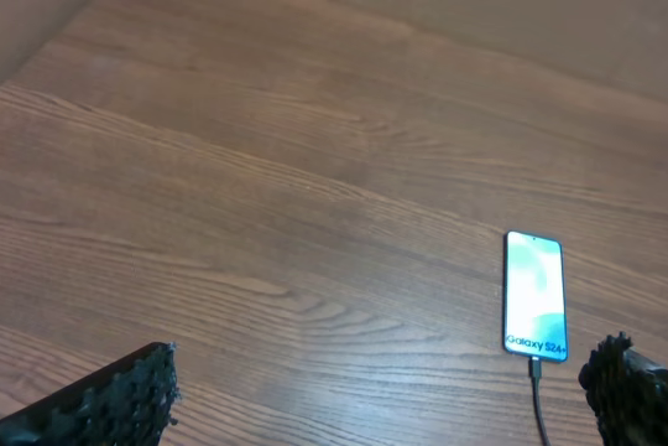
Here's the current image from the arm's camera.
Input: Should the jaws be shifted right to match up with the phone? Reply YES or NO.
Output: YES
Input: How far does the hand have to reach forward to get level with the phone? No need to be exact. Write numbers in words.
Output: thirty-two centimetres
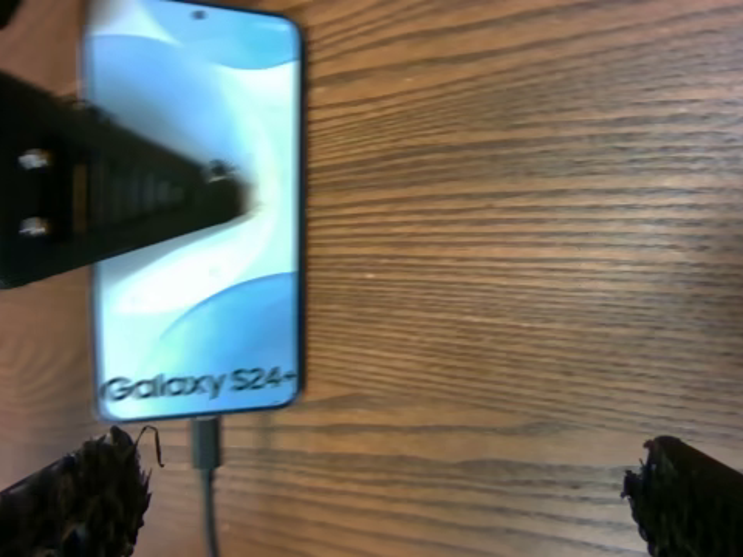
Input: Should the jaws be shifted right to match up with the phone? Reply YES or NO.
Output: NO
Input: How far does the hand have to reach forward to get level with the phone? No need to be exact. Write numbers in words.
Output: thirteen centimetres
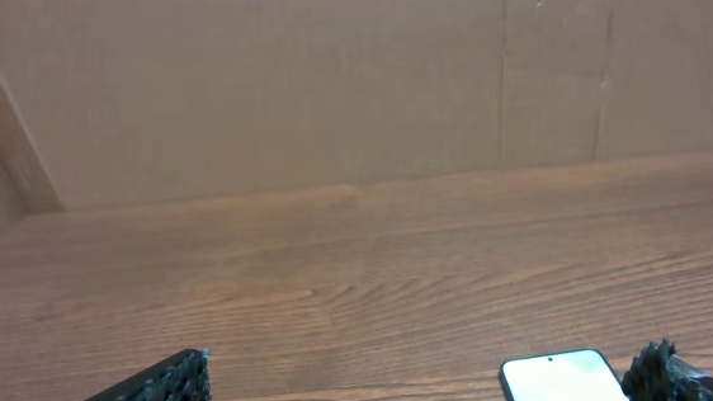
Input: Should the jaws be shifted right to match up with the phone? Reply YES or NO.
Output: YES
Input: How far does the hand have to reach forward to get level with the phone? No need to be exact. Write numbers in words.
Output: twelve centimetres
